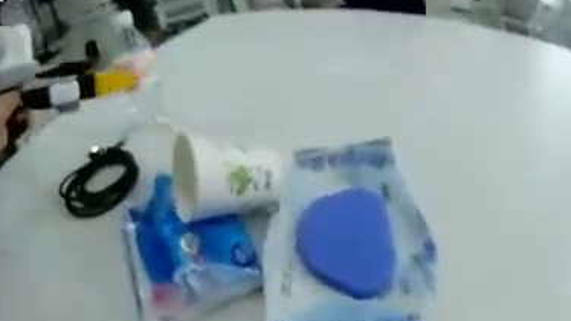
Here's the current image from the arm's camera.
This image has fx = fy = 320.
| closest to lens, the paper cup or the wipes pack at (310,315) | the wipes pack |
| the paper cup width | 5.3 cm |
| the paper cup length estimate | 8.9 cm |
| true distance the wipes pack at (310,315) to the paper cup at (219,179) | 11.8 cm |
